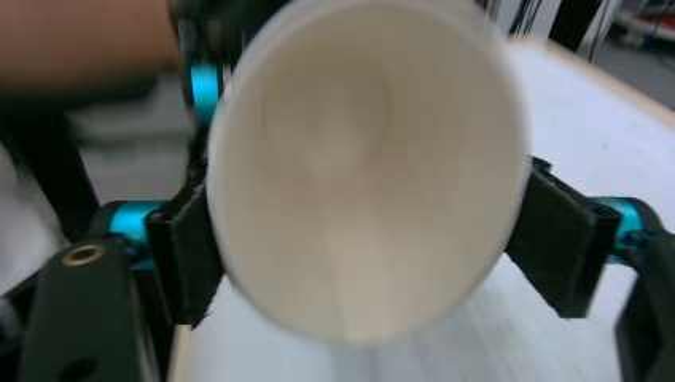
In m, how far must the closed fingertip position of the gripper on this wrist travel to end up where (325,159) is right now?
0.054

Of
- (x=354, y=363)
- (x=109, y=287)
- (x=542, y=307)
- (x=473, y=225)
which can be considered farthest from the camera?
(x=542, y=307)

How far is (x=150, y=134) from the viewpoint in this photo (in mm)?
1644

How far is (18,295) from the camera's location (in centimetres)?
6.6

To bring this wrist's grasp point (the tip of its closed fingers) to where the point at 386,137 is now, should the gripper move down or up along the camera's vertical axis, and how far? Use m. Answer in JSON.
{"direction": "up", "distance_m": 0.030}

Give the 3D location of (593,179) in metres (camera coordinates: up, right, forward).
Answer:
(0.011, 0.247, 0.331)

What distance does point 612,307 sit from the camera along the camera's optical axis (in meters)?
0.234

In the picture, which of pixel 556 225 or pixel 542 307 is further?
pixel 542 307

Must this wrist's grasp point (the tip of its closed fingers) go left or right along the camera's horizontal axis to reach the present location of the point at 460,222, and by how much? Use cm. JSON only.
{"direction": "right", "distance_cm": 3.1}

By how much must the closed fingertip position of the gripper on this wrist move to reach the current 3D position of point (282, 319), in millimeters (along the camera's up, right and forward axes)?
(-31, -25, -12)

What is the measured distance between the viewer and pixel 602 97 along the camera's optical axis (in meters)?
0.449

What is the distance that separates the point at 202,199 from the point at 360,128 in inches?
3.37

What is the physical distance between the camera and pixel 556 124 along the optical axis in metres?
0.404

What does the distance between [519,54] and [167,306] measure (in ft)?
2.090

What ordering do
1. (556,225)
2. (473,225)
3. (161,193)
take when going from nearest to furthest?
(556,225)
(473,225)
(161,193)

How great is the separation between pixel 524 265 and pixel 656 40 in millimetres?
3222

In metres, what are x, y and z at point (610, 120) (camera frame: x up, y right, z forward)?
(0.084, 0.325, 0.408)

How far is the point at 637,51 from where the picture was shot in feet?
7.465

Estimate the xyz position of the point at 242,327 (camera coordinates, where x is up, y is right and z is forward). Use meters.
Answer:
(-0.092, -0.063, 0.232)

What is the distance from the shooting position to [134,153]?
1540 millimetres

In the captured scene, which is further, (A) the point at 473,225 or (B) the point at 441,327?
(B) the point at 441,327

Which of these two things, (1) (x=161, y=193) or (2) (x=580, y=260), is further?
(1) (x=161, y=193)

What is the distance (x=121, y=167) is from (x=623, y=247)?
5.608 ft

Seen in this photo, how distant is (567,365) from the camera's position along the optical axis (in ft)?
0.682

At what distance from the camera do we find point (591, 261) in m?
0.078

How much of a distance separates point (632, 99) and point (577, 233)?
1.656 feet

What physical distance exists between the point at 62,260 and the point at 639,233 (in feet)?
0.401
